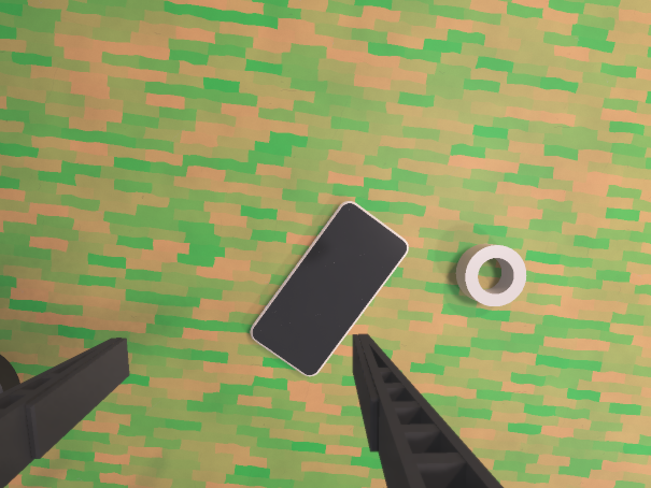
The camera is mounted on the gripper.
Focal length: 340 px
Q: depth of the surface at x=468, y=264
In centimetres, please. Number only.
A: 29.6
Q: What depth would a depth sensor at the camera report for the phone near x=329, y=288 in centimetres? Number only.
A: 30.3
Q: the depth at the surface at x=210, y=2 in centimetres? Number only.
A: 28.8
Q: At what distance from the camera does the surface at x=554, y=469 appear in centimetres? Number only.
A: 33.5
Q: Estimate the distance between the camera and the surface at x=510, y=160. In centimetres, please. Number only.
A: 31.1
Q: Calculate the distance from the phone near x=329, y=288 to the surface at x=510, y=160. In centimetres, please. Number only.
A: 20.1
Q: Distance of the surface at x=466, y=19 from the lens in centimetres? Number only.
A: 29.9
